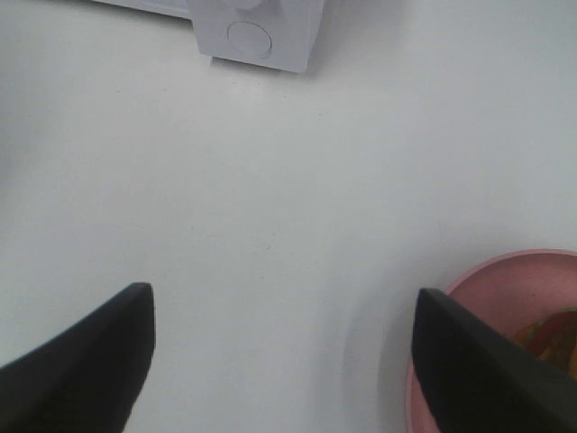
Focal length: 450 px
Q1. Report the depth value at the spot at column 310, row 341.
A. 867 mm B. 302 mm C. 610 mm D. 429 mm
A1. B

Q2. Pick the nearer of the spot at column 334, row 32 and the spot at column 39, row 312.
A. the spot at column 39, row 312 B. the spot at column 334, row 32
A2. A

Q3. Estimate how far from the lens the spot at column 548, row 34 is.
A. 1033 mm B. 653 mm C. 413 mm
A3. C

